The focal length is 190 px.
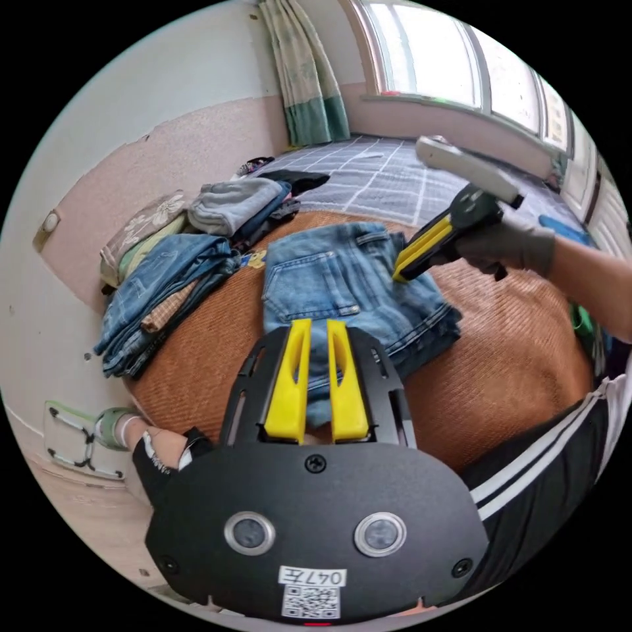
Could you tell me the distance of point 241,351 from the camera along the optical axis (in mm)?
614

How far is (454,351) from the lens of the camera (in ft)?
1.641

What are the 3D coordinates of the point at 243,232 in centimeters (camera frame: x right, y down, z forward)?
(-39.9, -47.7, 88.5)

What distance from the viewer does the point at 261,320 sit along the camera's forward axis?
670mm

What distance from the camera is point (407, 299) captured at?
1.859ft

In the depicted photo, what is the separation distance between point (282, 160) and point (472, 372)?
335.0cm

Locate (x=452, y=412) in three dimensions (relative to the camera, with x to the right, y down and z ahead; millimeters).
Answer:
(388, 262, 409)

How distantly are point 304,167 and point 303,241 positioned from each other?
1.726 metres

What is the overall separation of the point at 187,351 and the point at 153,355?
0.249 m

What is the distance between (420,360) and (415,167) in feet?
6.503

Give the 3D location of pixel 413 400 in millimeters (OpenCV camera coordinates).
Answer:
(272, 224, 455)

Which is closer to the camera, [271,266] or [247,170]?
[271,266]

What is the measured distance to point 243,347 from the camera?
62.2 cm

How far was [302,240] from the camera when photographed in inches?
28.63

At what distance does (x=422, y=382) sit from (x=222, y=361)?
66.7 centimetres

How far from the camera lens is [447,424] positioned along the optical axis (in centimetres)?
39.4

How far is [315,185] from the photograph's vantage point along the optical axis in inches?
48.73

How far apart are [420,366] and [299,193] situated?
1379 millimetres

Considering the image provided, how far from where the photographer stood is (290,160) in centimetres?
208.9

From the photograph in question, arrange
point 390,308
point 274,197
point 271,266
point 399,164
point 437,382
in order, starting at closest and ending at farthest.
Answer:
point 437,382 < point 390,308 < point 271,266 < point 274,197 < point 399,164

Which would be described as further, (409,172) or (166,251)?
(409,172)

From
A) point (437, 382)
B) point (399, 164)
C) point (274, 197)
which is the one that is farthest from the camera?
point (399, 164)
